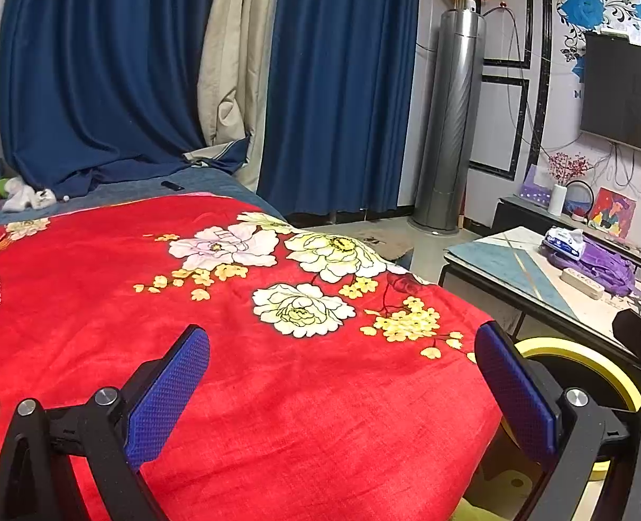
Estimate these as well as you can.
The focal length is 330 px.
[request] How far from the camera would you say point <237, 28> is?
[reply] About 134.7 centimeters
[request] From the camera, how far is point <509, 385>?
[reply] About 7.8 centimeters
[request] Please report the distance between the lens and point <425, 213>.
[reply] About 245.1 centimeters
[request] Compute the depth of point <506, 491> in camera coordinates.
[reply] About 30.8 centimeters
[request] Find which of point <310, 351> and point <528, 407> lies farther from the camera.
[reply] Point <310, 351>
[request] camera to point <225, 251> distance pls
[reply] About 47.7 centimeters
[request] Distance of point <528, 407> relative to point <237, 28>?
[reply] About 185.1 centimeters
